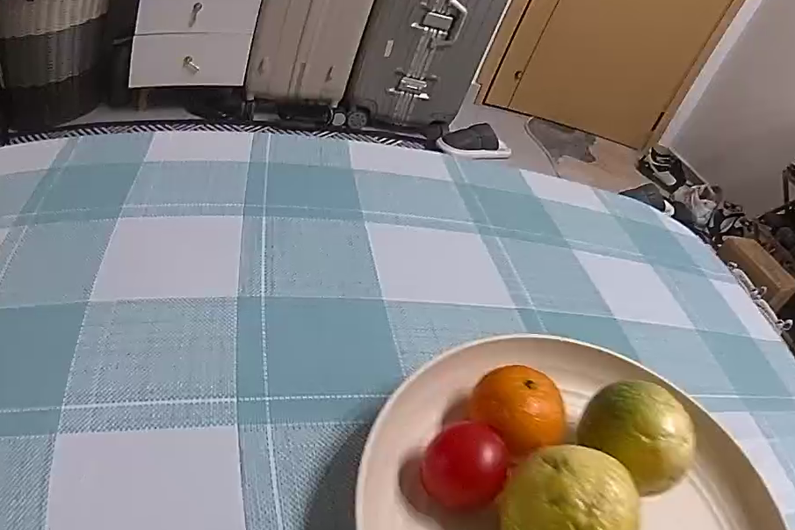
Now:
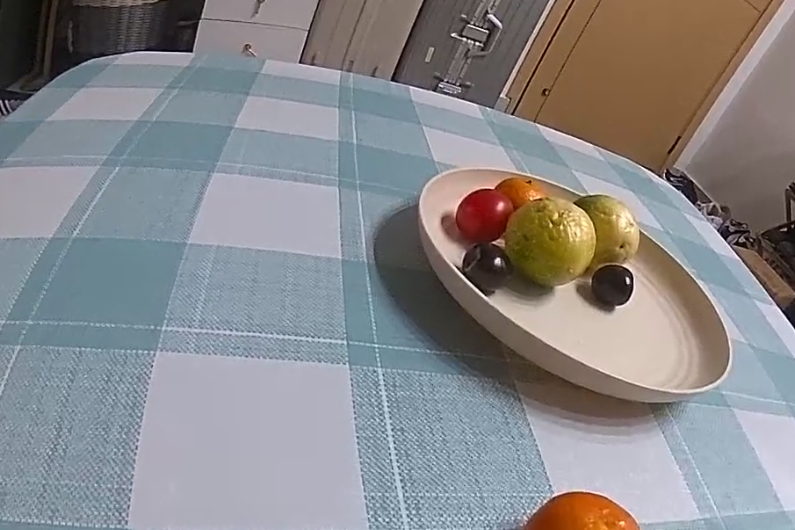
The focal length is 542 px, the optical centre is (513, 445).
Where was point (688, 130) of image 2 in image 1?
[672, 105]
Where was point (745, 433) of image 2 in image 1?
out of view
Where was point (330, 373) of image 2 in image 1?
out of view
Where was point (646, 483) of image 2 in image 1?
out of view
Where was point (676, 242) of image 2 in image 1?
[710, 344]
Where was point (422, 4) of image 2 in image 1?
out of view
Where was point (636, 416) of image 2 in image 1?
out of view
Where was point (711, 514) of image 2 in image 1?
out of view
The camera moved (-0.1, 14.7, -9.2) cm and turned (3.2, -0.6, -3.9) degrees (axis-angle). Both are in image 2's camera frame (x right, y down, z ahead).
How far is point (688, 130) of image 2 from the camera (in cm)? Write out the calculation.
Same point in image 1: (672, 105)
Lens distortion: too large to triangulate
Depth: about 220.9 cm
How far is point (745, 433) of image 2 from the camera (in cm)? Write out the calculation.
Same point in image 1: out of view, so can't triangulate
Depth: about 30.3 cm
